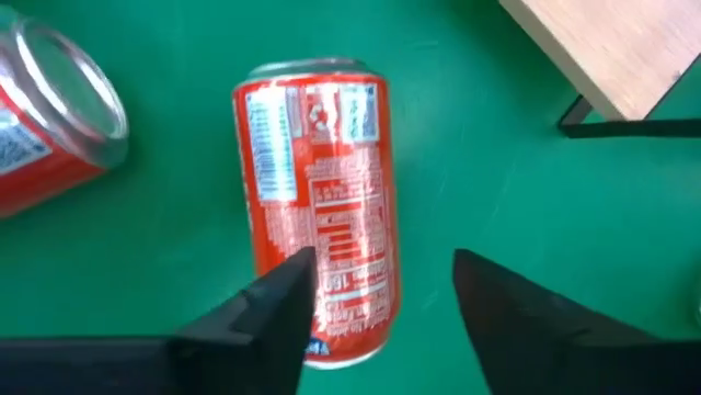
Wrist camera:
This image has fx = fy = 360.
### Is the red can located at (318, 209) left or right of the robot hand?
I'm going with left.

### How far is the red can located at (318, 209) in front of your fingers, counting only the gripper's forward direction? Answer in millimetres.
Roughly 13mm.

